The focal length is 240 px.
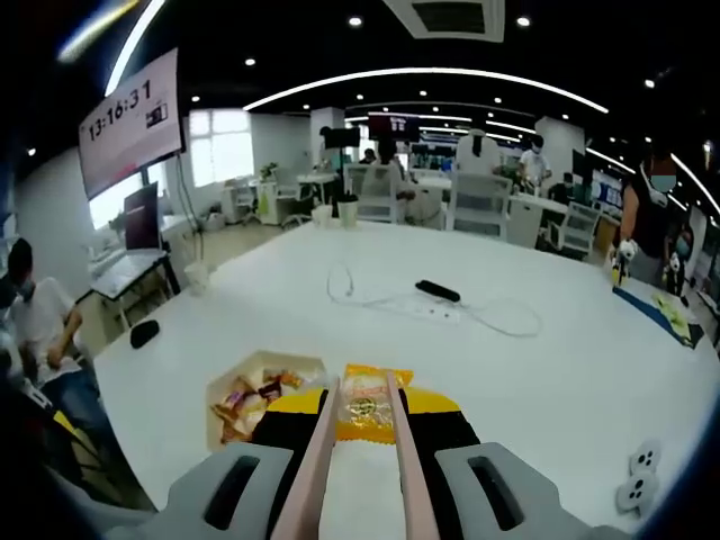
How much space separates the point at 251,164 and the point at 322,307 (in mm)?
5480

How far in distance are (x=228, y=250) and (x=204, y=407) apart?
3.27m

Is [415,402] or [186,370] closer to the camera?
[415,402]

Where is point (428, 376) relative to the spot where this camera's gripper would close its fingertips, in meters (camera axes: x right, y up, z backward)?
(0.092, -0.100, -0.224)

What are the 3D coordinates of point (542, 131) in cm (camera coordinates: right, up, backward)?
(404.6, 336.0, -343.9)

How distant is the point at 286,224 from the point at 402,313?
12.267ft

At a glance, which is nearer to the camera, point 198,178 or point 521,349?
point 521,349

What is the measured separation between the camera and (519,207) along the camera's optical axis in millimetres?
2099

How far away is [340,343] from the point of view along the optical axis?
0.42 m

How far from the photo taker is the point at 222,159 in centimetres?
393.9

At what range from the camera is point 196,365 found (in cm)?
35.2

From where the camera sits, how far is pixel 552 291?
1.784ft

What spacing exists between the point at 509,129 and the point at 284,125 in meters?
5.82

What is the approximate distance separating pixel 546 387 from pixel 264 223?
4.32 metres

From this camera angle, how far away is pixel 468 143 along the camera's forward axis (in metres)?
1.70

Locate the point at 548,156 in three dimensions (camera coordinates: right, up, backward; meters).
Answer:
(3.868, 2.571, -3.373)

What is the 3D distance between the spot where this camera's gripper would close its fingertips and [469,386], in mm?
276

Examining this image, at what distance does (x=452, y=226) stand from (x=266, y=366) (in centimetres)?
167.8

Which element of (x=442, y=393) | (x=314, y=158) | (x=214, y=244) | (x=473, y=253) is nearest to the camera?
(x=442, y=393)

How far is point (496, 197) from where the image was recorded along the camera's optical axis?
1.49 m

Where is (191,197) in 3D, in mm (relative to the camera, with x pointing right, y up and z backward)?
(-3409, 1628, -3623)

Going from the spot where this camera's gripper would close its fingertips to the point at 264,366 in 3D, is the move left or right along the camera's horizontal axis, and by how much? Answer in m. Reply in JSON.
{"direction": "left", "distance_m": 0.176}

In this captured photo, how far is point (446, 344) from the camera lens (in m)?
0.41

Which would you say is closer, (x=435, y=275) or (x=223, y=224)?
(x=435, y=275)

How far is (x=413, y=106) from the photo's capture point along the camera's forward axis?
4.96 m

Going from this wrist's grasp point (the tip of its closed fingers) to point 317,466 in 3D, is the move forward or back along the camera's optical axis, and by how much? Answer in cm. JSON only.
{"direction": "back", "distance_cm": 7.6}

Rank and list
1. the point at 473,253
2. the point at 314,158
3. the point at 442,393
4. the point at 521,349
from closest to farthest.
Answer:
the point at 442,393 → the point at 521,349 → the point at 473,253 → the point at 314,158
